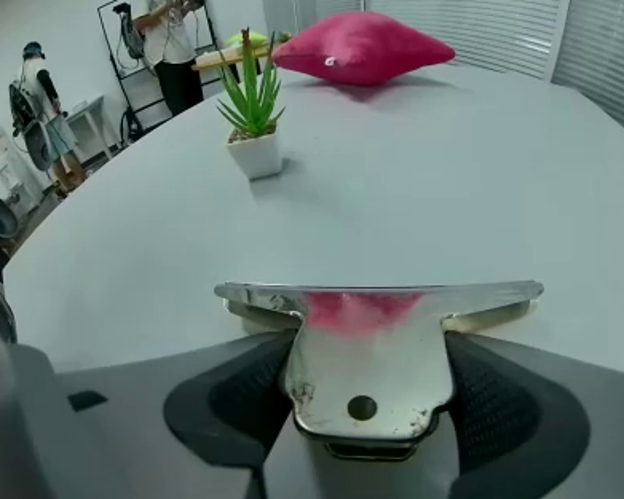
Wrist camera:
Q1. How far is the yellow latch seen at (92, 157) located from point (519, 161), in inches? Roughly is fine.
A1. I'd need a view that shows the yellow latch, and this one doesn't.

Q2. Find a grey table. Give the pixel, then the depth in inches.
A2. (527, 204), 6 in

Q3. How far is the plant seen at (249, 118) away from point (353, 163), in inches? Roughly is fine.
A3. Somewhere around 5 in.

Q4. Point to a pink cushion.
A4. (361, 50)

